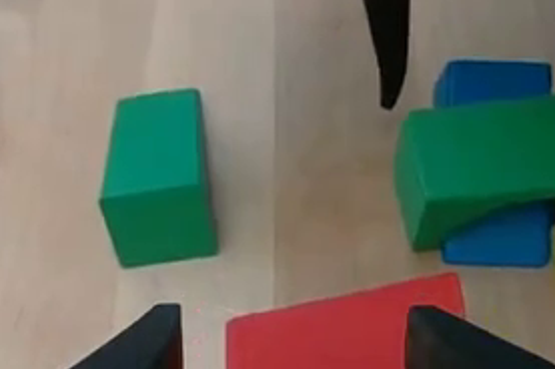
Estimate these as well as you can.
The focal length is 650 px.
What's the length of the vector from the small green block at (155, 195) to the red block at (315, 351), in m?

They're about 0.060 m apart.

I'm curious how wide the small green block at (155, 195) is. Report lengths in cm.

Around 2.9 cm across.

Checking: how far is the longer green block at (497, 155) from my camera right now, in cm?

The depth is 16.9 cm.

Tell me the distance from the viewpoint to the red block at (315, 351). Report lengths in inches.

Looks like 6.5 in.

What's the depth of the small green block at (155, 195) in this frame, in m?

Looks like 0.180 m.

